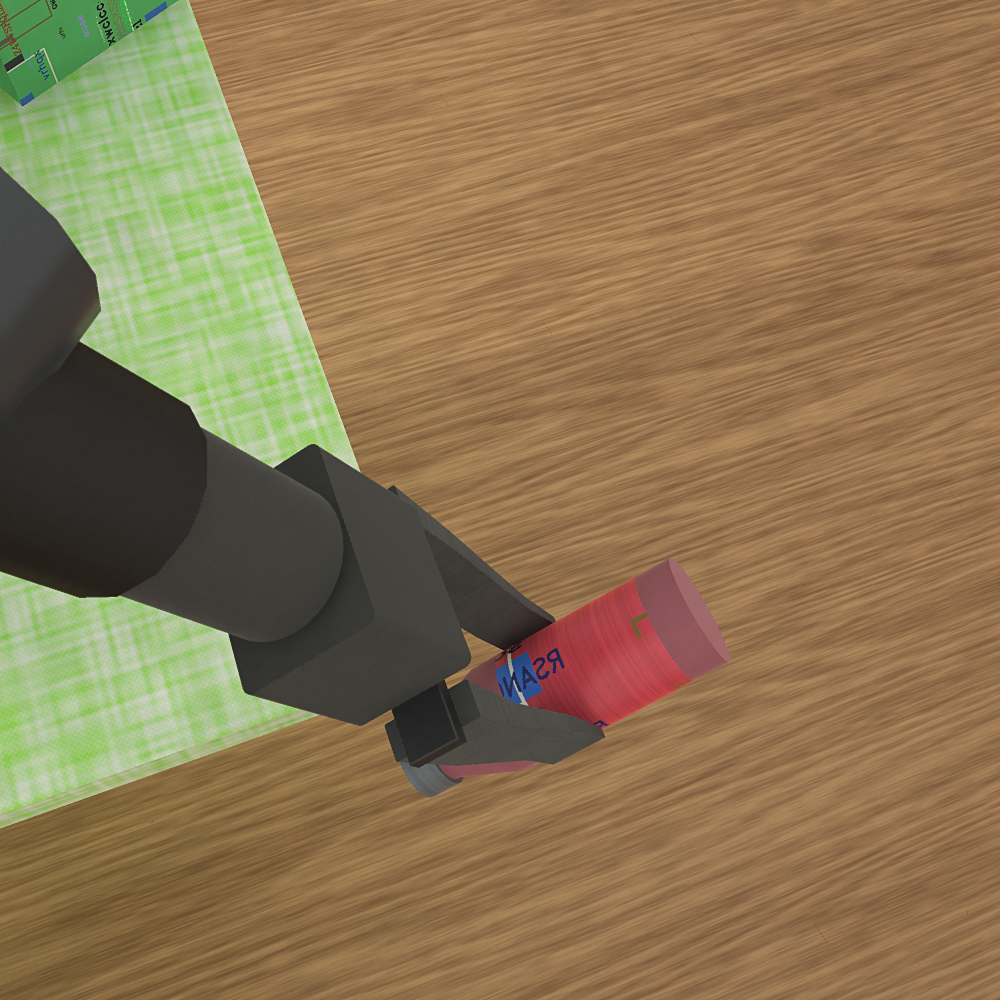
### Give me the depth of the bottle at pixel (600, 661).
Around 0.421 m

### What is the direct line distance between the point at (54, 493) and the point at (666, 710)?
Around 1.121 m

### farther from camera: the point at (925, 9) or the point at (508, 854)?
The point at (925, 9)

### How far from the camera would you say the point at (652, 616) is?
Around 0.417 m

### Please report the distance between the lens and the point at (54, 493).
Around 0.207 m

### how far is it the point at (378, 862) to the bottle at pixel (600, 661)
Around 0.846 m

### Need the farther of the point at (54, 12) and the point at (666, 710) from the camera.
The point at (666, 710)

### Where along the depth axis is the point at (378, 862), counting from the camera?
Around 1.187 m

